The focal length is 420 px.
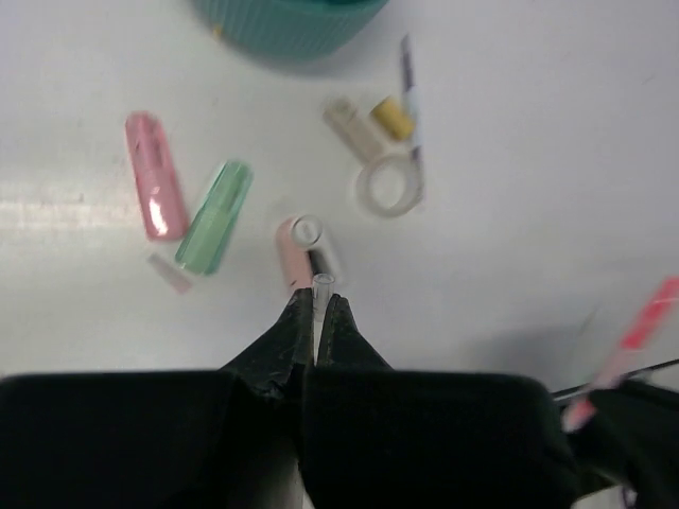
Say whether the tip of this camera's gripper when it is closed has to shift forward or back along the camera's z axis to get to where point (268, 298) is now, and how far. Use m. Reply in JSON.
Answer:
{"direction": "forward", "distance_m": 0.167}

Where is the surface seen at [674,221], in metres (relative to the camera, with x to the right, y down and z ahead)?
(0.398, -0.044, 0.490)

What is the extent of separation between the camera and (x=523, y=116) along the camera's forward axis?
399mm

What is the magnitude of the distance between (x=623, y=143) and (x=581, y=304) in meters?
0.18

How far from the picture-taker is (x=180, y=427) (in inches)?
1.33

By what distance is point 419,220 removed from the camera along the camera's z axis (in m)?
0.36

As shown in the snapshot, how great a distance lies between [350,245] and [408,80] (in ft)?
0.49

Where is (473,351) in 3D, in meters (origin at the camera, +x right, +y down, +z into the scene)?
(0.126, 0.087, 0.389)

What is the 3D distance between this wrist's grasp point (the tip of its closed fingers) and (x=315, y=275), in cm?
15.7

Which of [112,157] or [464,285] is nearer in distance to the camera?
[112,157]

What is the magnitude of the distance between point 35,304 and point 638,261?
1.879 feet

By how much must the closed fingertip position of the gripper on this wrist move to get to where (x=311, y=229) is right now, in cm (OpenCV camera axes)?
(-1.4, -3.7, 14.9)

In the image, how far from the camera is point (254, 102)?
1.002 feet

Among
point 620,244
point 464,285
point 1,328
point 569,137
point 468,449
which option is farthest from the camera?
point 620,244

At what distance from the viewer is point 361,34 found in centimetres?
33.5

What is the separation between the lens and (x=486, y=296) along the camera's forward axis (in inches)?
15.42

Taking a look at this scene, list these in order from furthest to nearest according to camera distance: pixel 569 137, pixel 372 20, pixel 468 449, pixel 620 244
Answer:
1. pixel 620 244
2. pixel 569 137
3. pixel 372 20
4. pixel 468 449

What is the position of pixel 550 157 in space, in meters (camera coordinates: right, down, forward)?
(0.211, -0.101, 0.414)

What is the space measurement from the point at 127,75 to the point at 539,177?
36.7cm

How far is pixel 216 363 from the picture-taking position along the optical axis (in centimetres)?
30.4

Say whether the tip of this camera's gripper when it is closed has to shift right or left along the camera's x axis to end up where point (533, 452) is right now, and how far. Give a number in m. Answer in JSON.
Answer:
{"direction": "right", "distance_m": 0.020}

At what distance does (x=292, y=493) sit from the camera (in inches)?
3.30

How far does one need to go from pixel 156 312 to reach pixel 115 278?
0.04m

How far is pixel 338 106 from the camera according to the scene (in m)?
0.32

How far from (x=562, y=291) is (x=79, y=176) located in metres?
0.44

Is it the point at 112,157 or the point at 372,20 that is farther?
the point at 372,20

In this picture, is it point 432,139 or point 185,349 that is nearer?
point 185,349
